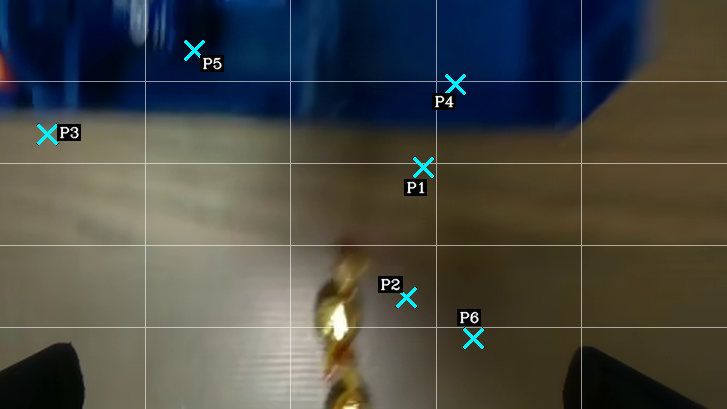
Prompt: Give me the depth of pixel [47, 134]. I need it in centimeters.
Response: 22.6

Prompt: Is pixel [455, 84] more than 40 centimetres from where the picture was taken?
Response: no

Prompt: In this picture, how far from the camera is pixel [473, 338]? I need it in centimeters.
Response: 25.1

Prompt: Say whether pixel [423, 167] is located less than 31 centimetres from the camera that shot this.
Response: yes

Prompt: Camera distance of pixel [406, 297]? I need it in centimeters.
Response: 24.6

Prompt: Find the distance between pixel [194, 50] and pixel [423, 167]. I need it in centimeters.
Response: 11.6

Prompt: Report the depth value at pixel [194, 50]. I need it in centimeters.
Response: 21.1

